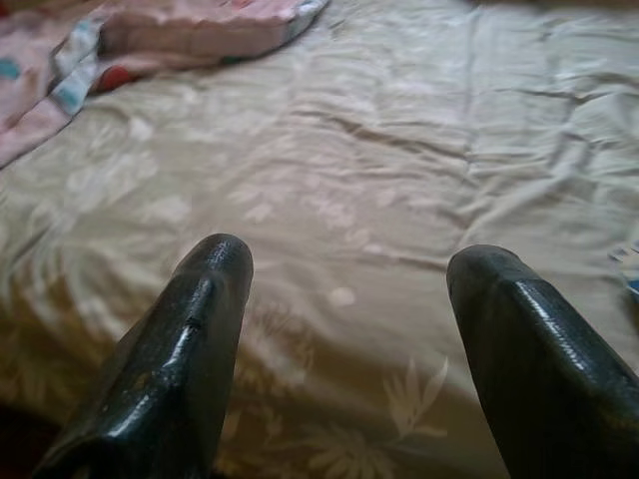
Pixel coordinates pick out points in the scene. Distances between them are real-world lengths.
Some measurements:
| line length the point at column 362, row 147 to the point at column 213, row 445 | 48.9 centimetres |
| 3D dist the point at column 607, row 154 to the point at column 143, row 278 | 56.3 centimetres |
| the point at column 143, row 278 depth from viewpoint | 37.9 centimetres |
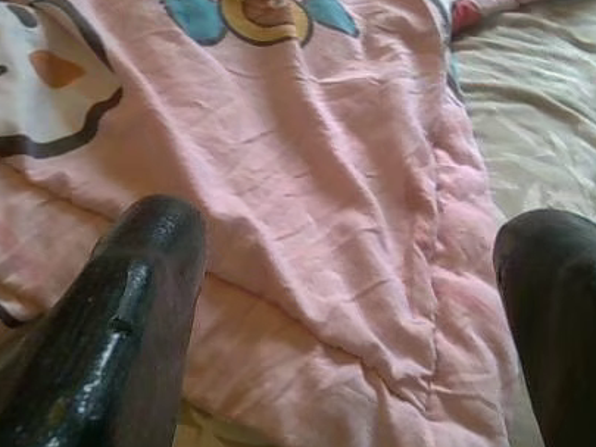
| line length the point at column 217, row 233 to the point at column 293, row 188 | 6.1 centimetres |
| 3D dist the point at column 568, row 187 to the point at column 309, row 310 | 23.6 centimetres |
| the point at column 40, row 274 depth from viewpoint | 28.2 centimetres |
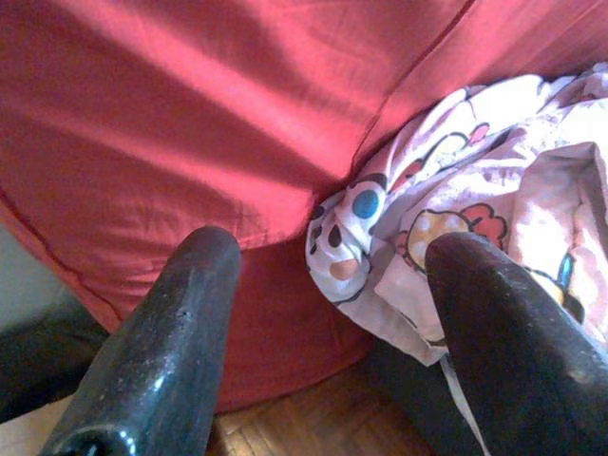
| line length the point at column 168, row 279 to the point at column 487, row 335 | 6.2 centimetres |
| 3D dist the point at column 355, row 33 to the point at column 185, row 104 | 9.7 centimetres |
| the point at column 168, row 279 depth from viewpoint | 7.2 centimetres |
